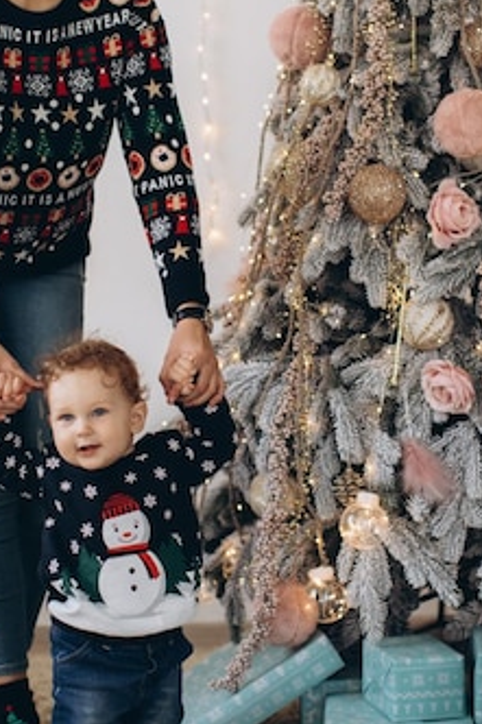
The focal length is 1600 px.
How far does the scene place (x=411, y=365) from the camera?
240cm

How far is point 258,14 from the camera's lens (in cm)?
319

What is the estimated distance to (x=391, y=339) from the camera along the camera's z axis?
2453 mm

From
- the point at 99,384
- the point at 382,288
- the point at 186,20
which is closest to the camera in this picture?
the point at 99,384

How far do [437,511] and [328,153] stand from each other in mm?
558

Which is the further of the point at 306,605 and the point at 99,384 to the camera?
the point at 306,605

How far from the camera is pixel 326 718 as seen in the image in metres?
2.30

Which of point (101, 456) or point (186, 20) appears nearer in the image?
point (101, 456)

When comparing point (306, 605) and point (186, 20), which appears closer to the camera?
point (306, 605)

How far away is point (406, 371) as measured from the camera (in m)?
2.40

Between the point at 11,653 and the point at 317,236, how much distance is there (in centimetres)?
77

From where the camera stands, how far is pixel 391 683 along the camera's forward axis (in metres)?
2.30

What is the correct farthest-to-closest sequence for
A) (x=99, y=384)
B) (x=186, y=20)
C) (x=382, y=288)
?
(x=186, y=20), (x=382, y=288), (x=99, y=384)

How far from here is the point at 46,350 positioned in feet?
7.61

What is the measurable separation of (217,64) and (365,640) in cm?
130

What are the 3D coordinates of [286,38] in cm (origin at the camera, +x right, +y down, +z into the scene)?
(7, -50, 246)

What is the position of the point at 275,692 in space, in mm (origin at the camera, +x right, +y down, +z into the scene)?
(50, 481, 2381)

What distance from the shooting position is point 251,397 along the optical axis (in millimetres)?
2466

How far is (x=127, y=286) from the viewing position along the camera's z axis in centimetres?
325

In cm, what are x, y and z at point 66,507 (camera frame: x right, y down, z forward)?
(-22, 19, 207)

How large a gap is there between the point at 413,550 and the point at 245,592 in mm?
308

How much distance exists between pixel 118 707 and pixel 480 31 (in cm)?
110

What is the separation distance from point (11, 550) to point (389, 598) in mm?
568
